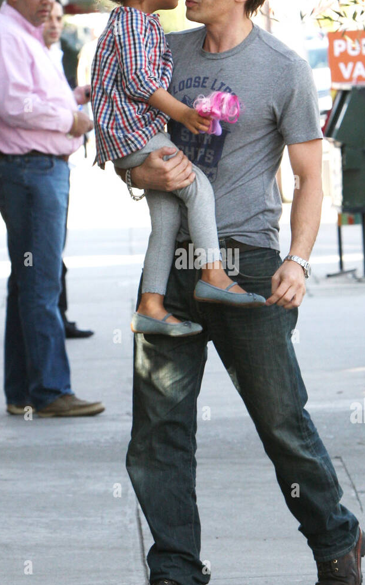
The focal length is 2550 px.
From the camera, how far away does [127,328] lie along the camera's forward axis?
59.4 feet

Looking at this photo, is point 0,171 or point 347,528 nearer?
point 347,528

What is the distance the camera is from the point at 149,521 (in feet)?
24.5

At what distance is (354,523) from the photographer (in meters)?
7.70

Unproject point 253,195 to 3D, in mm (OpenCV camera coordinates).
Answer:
(204, -277, 7295)

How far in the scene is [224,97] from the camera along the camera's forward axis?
6908 millimetres

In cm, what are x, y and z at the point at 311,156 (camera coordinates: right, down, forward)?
(36, -38, 715)

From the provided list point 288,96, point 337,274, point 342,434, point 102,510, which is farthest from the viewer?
point 337,274

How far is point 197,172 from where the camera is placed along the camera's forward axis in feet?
23.6

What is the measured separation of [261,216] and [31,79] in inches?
220

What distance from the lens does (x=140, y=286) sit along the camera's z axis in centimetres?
754

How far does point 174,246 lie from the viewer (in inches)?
295

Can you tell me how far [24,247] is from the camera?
12734mm

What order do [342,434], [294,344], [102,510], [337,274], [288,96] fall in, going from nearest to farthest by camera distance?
[288,96] < [102,510] < [342,434] < [294,344] < [337,274]

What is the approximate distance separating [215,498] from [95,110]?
11.3 feet

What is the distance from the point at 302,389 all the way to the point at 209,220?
626 mm

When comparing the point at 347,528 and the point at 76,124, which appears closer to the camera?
the point at 347,528

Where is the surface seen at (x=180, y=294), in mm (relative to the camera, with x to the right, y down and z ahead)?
(-7, 7, 7493)

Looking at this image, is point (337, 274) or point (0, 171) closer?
point (0, 171)

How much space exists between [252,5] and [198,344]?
3.30ft

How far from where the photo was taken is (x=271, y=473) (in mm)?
11217

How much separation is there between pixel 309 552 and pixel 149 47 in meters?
2.67

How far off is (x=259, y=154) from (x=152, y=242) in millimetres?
440
